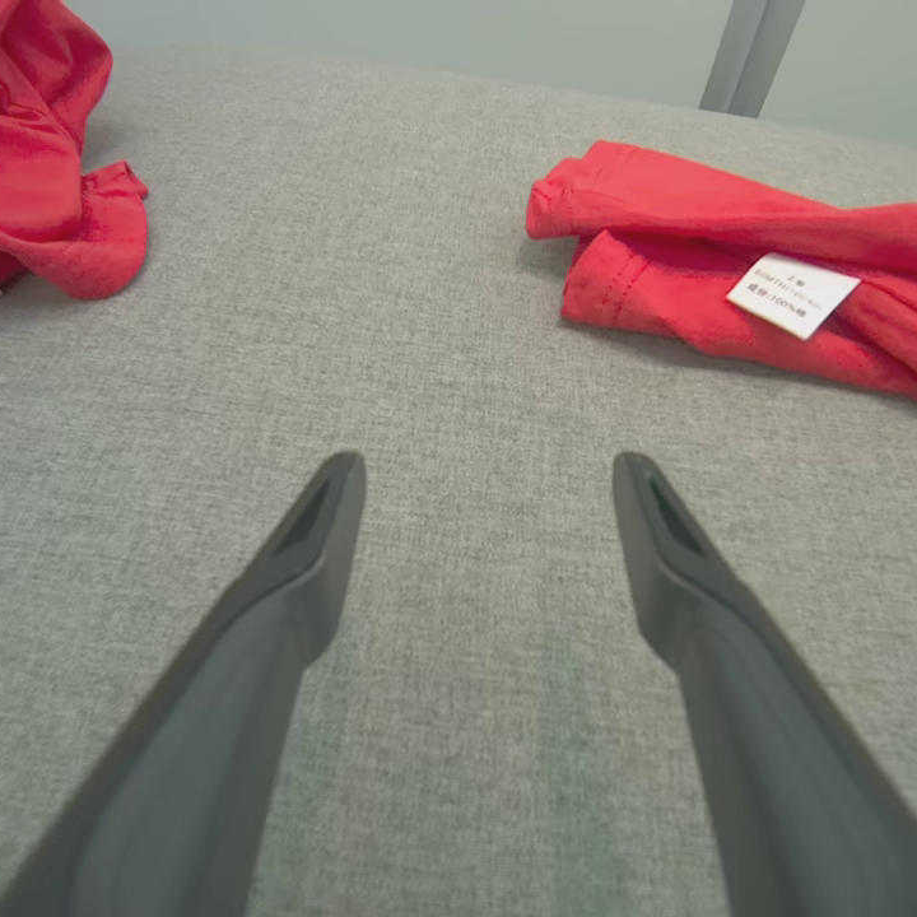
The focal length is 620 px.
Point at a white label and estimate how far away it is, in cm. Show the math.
Location: (790, 291)
Edge pixels: (751, 269), (833, 310)
Apparent size = √((833 − 751)² + (310 − 269)²) = 92 px
Real size ≈ 2.5 cm
Distance = focal length × real size / apparent size = 620 × 2.5 / 92 = 16.8 cm
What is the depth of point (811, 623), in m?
0.142
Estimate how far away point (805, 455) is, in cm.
17.1
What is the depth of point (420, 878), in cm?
11.0
